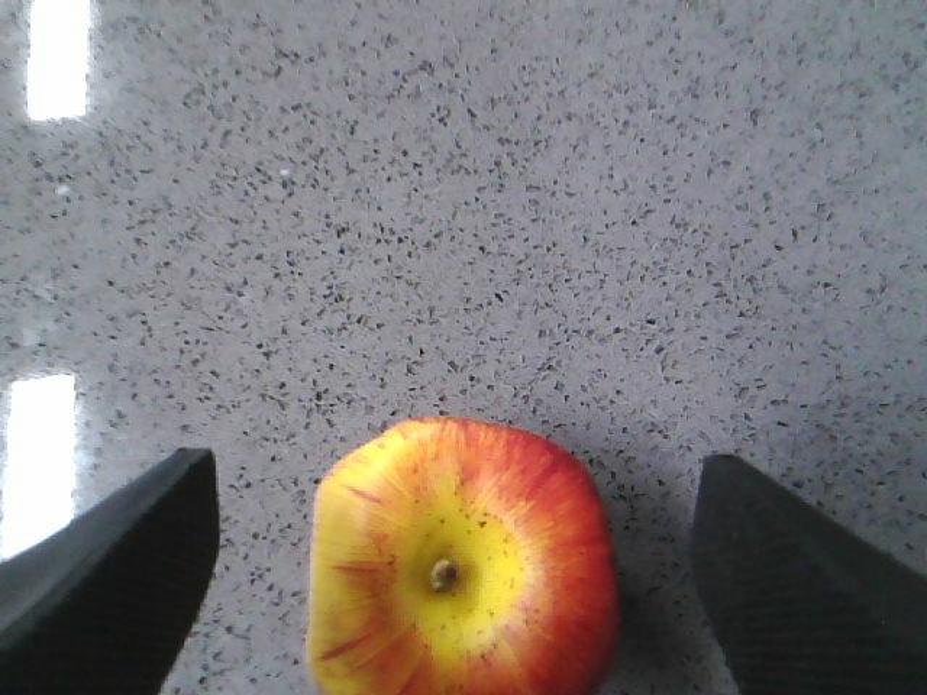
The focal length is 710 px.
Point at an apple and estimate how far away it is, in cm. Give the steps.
Pixel: (461, 563)
Opposite edges: (310, 556), (613, 556)
Size in pixels = 613 - 310 = 303 px
True size ≈ 5.8 cm
Depth = focal length × true size / size in pixels = 710 × 5.8 / 303 = 13.6 cm
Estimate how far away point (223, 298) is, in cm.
21.6
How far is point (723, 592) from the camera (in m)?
0.103
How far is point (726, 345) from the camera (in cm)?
21.6
